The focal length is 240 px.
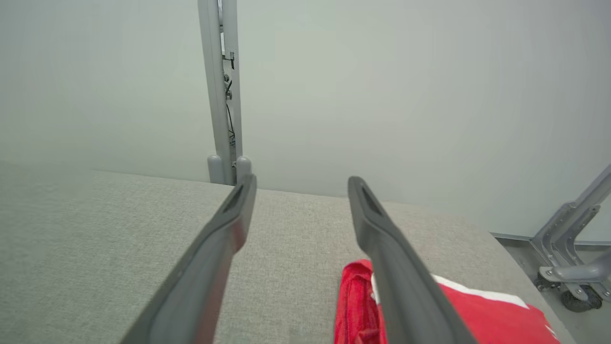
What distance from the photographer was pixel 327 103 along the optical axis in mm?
541

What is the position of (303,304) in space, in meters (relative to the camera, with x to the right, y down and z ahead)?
(-0.001, 0.125, 0.214)

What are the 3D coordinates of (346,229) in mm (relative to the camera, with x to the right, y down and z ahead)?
(54, 79, 304)

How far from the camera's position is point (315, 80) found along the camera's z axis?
20.20 inches

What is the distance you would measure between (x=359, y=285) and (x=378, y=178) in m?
0.48

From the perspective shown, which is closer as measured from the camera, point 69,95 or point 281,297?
point 281,297

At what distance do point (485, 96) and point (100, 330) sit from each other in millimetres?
714

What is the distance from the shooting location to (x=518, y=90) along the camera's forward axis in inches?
19.57

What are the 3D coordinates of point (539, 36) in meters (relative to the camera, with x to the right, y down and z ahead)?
(0.466, -0.260, 0.441)

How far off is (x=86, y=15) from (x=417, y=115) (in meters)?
0.73

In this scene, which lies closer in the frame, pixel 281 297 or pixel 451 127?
pixel 281 297

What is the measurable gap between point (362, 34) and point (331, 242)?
40.4cm

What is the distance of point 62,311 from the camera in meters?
0.18

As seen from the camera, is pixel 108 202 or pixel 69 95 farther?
pixel 69 95

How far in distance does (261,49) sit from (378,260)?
50.8 centimetres

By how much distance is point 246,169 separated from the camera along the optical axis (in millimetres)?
650

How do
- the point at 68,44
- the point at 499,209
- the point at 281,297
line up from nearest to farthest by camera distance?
the point at 281,297, the point at 68,44, the point at 499,209

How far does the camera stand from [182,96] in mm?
542

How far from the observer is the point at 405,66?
0.49 m

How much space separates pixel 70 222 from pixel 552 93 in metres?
0.88

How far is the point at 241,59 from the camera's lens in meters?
0.50

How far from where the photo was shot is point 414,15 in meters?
0.44

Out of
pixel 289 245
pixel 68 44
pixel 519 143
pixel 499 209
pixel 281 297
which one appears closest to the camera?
pixel 281 297
